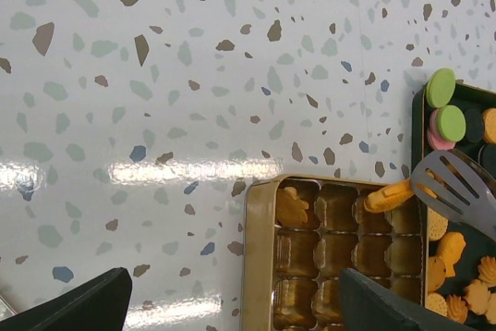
From the end effector fingertips to the round orange cookie at pixel (x=477, y=295) it is 0.430 m.
The gold tray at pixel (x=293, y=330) is positioned to the gripper's right.
The gold tray has a depth from the camera of 0.338 m.
